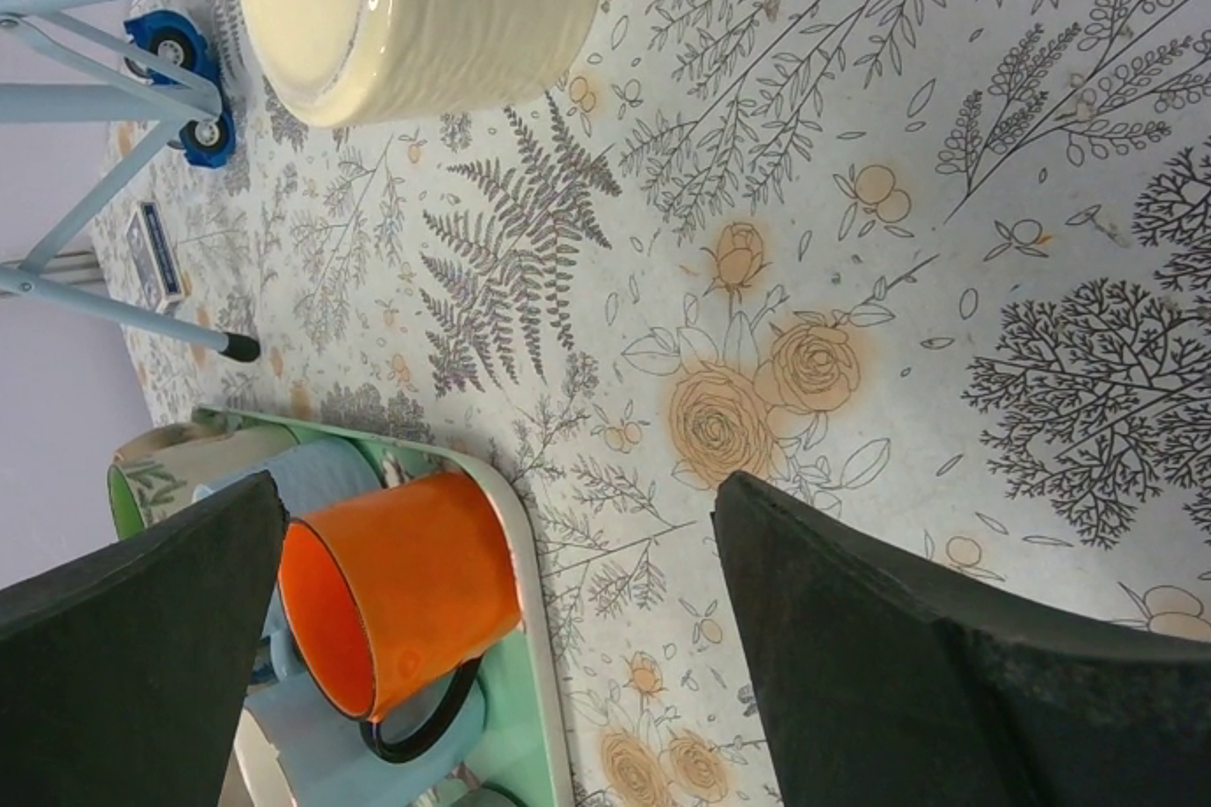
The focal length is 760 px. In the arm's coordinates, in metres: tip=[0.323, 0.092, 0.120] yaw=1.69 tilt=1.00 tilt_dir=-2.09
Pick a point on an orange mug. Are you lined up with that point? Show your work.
Orange mug: at (398, 568)
Going straight down, the gripper lands at: (813, 369)
Offset right in the picture ~ -0.123 m
Offset up in the picture ~ -0.099 m
Picture right, in the arm's axes = (cos(yaw), sin(yaw)) = (cos(1.69), sin(1.69)) = (-0.119, 0.993)
Picture up, in the arm's axes = (-sin(yaw), cos(yaw)) = (-0.993, -0.119)
Move = offset right * picture right + offset up * picture up = -0.123 * (-0.119, 0.993) + (-0.099) * (-0.993, -0.119) = (0.113, -0.110) m
Goal = tip + move = (0.323, 0.092) + (0.113, -0.110) = (0.436, -0.018) m
Length of the move = sqrt(0.113**2 + (-0.110)**2) = 0.158 m
Lined up (within 0.02 m)? 0.158 >= 0.02, so no
